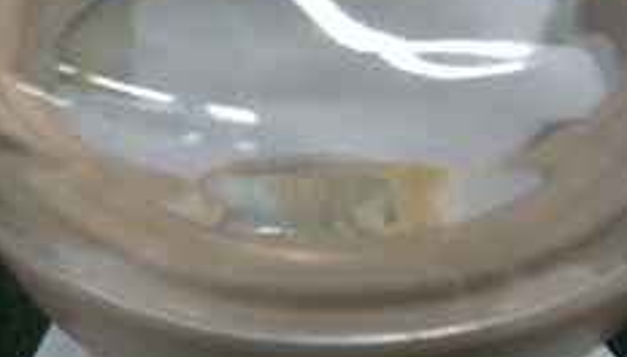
- Range to point (420, 104)? Use a full sentence.
- The camera's distance to point (420, 104) comes out to 17.8 centimetres.
- what is distance of point (322, 96) to the camera
Use a full sentence.
- From where the picture was taken, point (322, 96) is about 18.1 centimetres away.
- Compute the depth of point (282, 101) in camera coordinates. Use a full sentence.
- Measured from the camera, point (282, 101) is 18.0 centimetres away.
- What depth does the camera see point (363, 79) at? Use a full sentence.
- Point (363, 79) has a depth from the camera of 18.4 centimetres.
- How far away from the viewer does point (449, 133) sit? Use a full sentence.
- In this image, the depth of point (449, 133) is roughly 17.0 centimetres.
- the depth at point (325, 123)? Use a full sentence.
- The depth of point (325, 123) is 17.5 centimetres.
